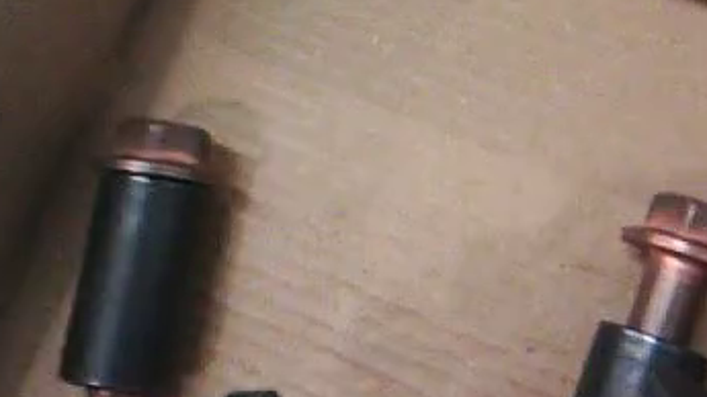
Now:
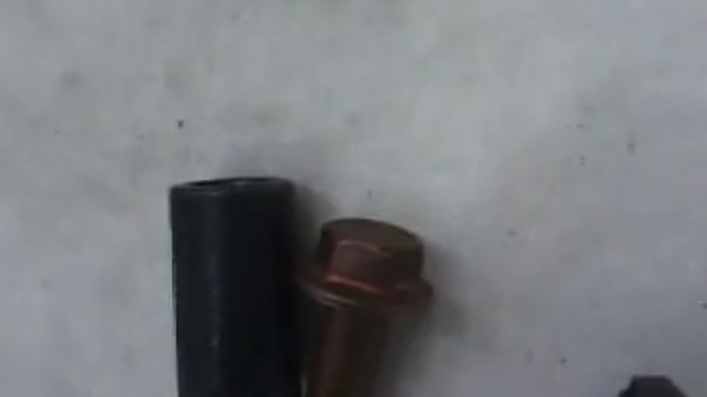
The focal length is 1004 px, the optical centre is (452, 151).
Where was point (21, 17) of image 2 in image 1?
out of view
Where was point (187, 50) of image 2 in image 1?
out of view
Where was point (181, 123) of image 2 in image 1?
out of view
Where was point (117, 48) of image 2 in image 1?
out of view
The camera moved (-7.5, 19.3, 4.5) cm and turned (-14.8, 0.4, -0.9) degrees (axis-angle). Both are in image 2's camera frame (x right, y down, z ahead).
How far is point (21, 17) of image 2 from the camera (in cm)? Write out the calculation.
Same point in image 1: out of view, so can't triangulate
Estimated depth: about 15.1 cm
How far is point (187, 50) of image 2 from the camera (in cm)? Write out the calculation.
Same point in image 1: out of view, so can't triangulate
Estimated depth: about 14.9 cm
